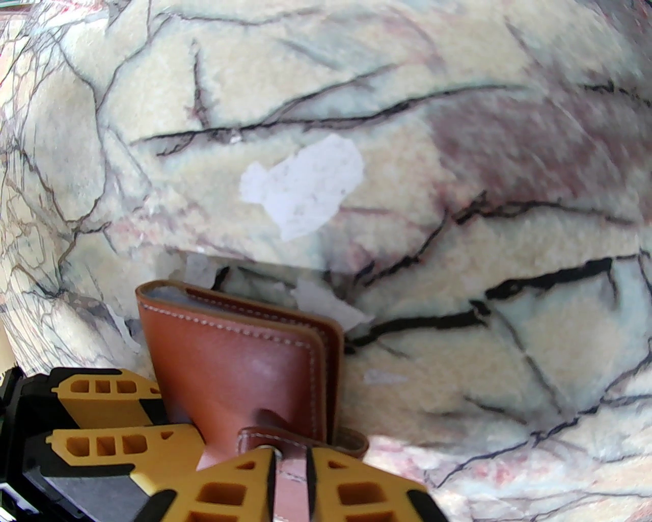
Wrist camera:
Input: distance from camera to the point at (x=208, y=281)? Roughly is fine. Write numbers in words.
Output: four inches
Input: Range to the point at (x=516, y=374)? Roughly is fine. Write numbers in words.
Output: three inches
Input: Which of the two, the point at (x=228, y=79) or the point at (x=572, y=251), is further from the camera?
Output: the point at (x=228, y=79)
